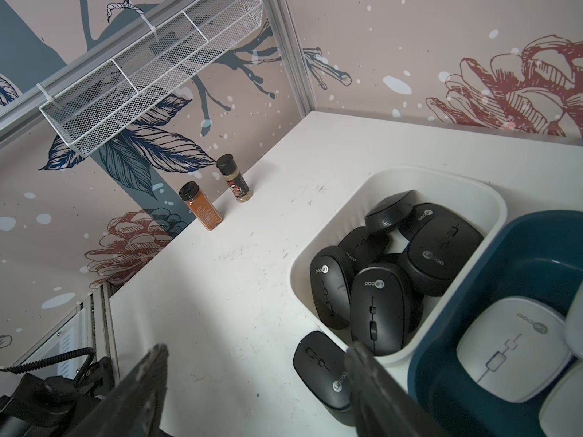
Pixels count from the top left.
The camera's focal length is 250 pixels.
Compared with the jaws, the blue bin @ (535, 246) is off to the right.
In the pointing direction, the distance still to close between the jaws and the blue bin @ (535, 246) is 158 millimetres.
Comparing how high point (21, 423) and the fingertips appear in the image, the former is lower.
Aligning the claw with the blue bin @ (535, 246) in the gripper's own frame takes 293 millimetres right and 55 millimetres down.
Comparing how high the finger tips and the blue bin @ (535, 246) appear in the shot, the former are lower.
